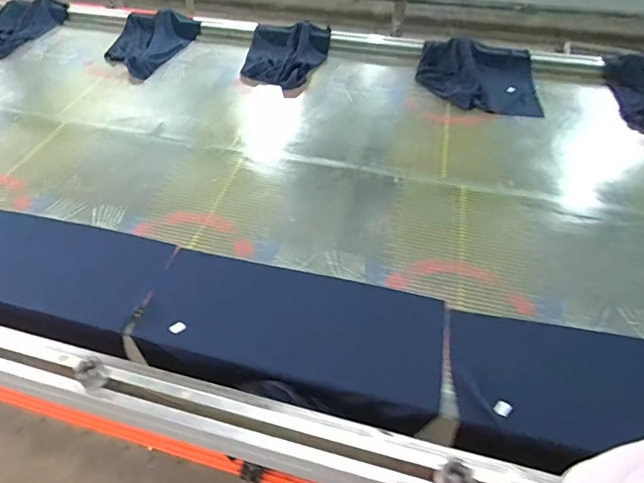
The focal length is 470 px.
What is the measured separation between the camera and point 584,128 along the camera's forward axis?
3.899ft

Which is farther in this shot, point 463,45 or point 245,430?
point 463,45

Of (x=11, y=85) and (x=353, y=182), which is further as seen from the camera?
(x=11, y=85)

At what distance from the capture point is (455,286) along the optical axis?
2.771ft

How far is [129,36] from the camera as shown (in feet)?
4.818

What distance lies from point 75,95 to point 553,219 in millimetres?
1232

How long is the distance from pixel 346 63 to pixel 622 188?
2.694 feet

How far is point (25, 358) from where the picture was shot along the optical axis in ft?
2.143

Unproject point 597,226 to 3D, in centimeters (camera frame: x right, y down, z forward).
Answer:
(53.8, -3.0, 98.3)

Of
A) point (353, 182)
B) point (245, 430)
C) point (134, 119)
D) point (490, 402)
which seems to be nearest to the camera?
point (245, 430)

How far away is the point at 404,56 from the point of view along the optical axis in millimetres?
1423

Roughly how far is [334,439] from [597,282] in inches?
21.75

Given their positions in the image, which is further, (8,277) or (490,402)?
(8,277)

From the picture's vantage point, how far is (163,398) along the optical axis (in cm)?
63.8

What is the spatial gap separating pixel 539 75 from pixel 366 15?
157.2 cm

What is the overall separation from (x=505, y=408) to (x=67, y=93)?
1.304 meters

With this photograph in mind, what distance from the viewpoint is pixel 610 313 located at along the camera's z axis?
829mm

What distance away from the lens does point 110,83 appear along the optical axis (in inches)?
51.13

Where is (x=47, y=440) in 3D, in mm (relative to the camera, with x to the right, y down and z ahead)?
(-833, 604, 1357)

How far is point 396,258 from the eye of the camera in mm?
884

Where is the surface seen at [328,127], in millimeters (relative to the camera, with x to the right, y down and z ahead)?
(12, -282, 1170)

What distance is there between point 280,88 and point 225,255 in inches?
24.28

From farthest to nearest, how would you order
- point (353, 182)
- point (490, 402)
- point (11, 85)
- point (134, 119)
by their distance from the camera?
point (11, 85), point (134, 119), point (353, 182), point (490, 402)
